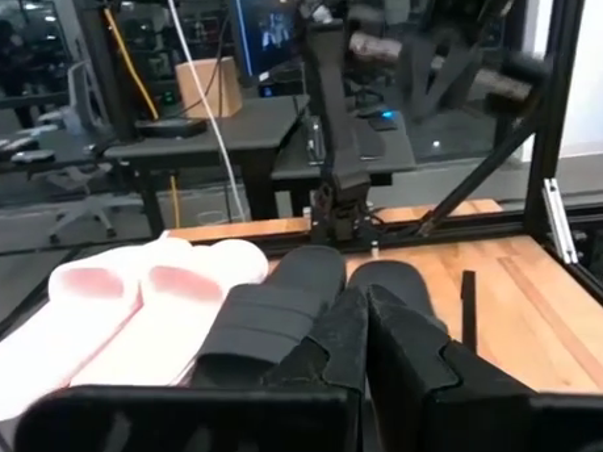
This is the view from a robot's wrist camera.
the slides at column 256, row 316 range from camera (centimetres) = 32.3
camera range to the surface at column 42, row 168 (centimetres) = 197.0
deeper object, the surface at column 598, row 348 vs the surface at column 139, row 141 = surface at column 139, row 141
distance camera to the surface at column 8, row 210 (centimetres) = 350.2
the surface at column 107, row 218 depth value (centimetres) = 325.1
